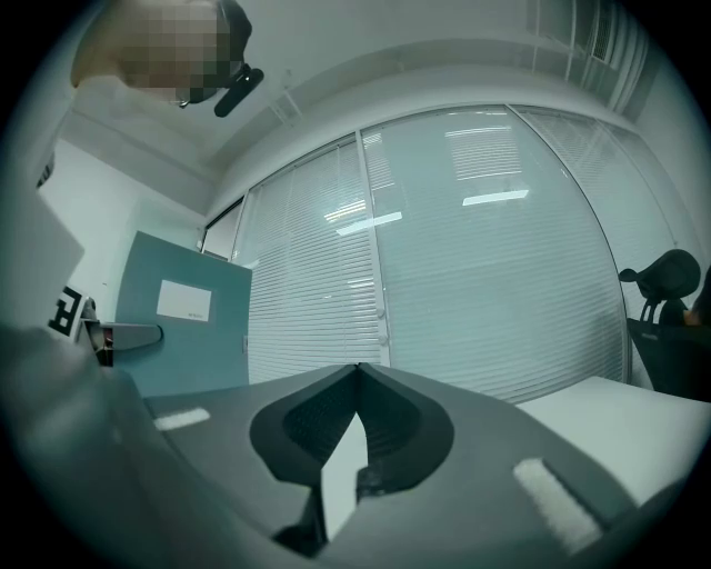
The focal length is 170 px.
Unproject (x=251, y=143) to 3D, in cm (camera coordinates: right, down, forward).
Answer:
(-135.8, -177.0, 157.7)

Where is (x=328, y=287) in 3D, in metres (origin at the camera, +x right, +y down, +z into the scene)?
(-0.126, 0.023, 0.715)

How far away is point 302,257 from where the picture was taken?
0.813 m

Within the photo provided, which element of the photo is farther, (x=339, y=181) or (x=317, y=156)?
(x=317, y=156)

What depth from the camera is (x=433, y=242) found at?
587 millimetres

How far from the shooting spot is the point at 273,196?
1078 mm

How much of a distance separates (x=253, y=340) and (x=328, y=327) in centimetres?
49.1

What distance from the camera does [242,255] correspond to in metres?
1.040

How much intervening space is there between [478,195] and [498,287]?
1.248 feet

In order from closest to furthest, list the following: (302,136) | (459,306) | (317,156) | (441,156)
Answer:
1. (459,306)
2. (441,156)
3. (317,156)
4. (302,136)

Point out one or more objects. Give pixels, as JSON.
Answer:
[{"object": "folder", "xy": [183, 323]}]

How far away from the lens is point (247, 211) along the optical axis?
3.871ft

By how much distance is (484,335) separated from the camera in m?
0.460

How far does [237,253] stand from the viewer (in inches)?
42.25

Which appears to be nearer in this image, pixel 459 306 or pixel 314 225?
pixel 459 306

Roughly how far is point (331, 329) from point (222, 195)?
6.676 ft

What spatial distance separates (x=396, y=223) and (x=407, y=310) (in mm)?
350

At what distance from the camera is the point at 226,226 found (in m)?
1.569
